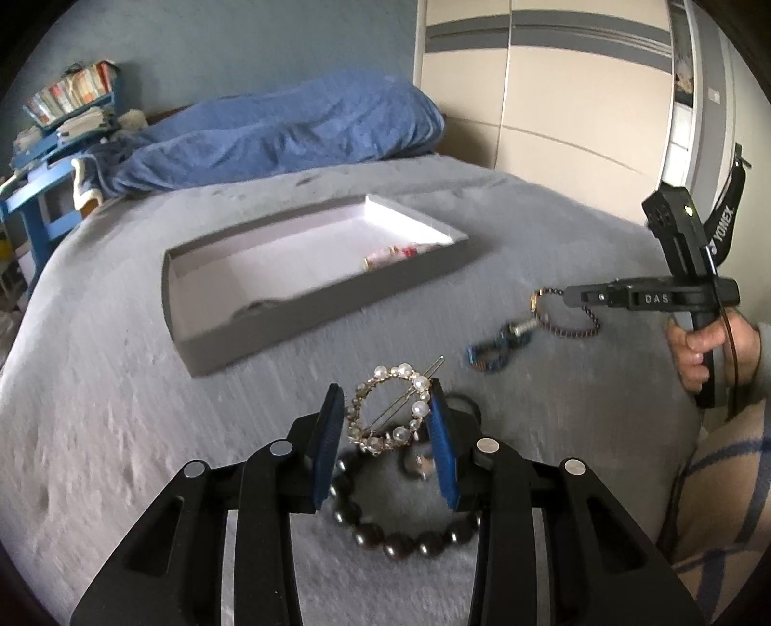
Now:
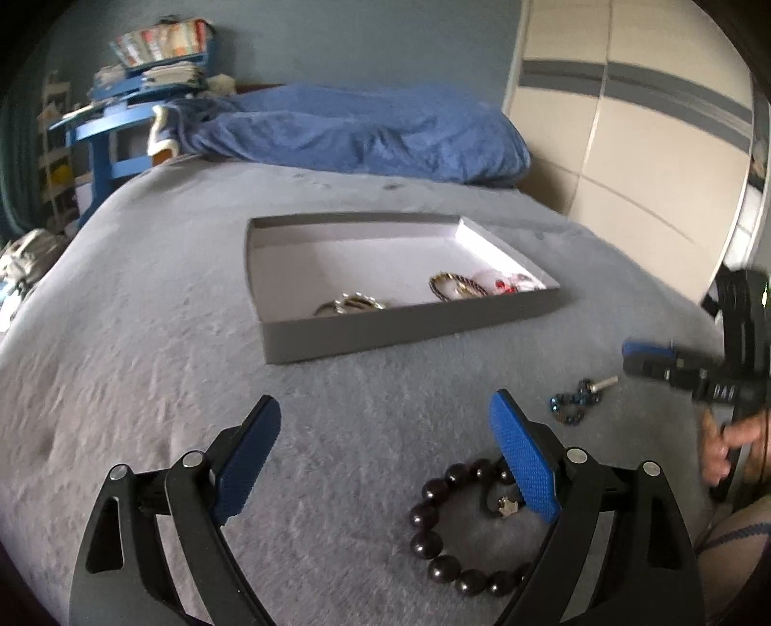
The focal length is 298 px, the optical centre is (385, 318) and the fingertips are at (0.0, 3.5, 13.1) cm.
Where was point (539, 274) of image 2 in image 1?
[447, 231]
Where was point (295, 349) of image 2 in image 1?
[212, 358]
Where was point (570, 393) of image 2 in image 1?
[491, 339]
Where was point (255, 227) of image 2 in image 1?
[172, 257]
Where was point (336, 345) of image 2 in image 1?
[247, 346]
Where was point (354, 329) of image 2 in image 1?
[260, 327]
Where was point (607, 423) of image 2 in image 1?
[538, 362]
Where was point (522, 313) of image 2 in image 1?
[433, 272]
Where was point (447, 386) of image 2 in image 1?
[355, 359]
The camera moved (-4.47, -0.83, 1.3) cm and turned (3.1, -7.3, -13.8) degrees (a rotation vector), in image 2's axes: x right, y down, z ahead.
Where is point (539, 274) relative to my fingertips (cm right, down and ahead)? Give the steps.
In image 1: (447, 231)
Lens distortion: too large to triangulate
Depth by eye ≈ 30.3 cm
Right of the camera ≈ 17.5 cm
Down from the camera ≈ -5.0 cm
Offset = (right, down, depth) - fingertips = (17.5, -5.0, 30.3) - (0.0, 3.5, 13.1) = (17.5, -8.5, 17.2) cm
If I closed now, would that point be between the fingertips? no
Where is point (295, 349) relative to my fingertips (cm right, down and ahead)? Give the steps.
In image 1: (212, 358)
Lens distortion: too large to triangulate
Depth by eye ≈ 18.0 cm
Right of the camera ≈ -5.7 cm
Down from the camera ≈ 2.0 cm
Offset = (right, down, depth) - fingertips = (-5.7, 2.0, 18.0) - (0.0, 3.5, 13.1) = (-5.7, -1.5, 4.9) cm
If I closed now, would that point be between the fingertips? no
